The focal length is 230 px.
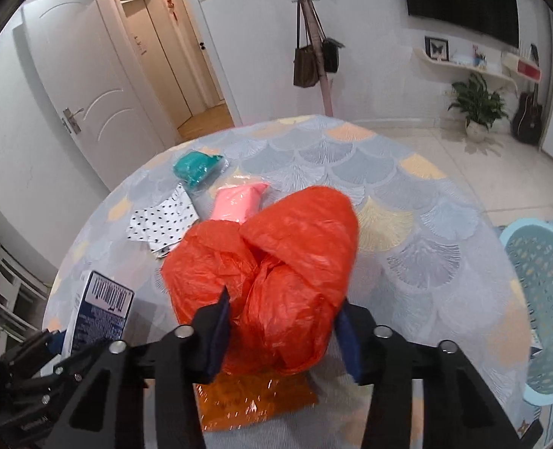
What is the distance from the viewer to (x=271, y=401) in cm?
10.4

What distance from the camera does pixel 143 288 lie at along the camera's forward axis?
0.19 metres

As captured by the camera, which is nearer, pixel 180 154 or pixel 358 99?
pixel 180 154

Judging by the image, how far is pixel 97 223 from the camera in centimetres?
28.8

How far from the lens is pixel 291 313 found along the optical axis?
0.289 ft

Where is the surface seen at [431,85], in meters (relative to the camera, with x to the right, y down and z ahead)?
(1.103, -1.023, 1.176)

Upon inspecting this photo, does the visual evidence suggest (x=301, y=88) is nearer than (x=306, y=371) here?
No

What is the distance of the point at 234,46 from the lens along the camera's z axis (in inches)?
46.92

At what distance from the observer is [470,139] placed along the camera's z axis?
1235 mm

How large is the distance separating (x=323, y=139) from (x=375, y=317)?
0.19 meters

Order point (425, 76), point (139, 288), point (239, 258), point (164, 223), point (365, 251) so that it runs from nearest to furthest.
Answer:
point (239, 258), point (365, 251), point (139, 288), point (164, 223), point (425, 76)

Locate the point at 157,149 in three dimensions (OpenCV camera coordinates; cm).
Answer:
(-108.3, -68.7, 183.9)

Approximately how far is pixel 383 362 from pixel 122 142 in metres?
1.88

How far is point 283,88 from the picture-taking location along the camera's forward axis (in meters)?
1.42

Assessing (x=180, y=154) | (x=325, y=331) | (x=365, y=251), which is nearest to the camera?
(x=325, y=331)

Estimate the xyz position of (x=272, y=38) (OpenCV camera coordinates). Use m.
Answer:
(-0.042, -1.191, 1.138)

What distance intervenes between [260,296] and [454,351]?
0.08m

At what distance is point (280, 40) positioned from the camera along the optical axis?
3.762 ft

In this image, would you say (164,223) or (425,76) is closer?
(164,223)

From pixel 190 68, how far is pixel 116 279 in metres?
3.19

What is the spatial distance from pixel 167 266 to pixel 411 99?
6.043 ft

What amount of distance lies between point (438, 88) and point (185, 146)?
70.82 inches

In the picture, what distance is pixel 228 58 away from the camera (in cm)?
126.8
